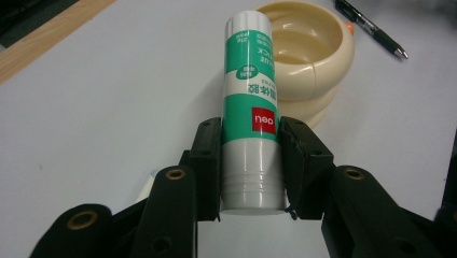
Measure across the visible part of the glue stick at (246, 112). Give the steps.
Physical size ≈ 2.4 cm
Edge pixels: (223, 112), (277, 112)
Apparent size = 277 − 223 = 54 px
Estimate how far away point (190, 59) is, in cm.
31.2
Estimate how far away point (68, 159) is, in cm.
24.8
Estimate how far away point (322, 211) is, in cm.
7.9
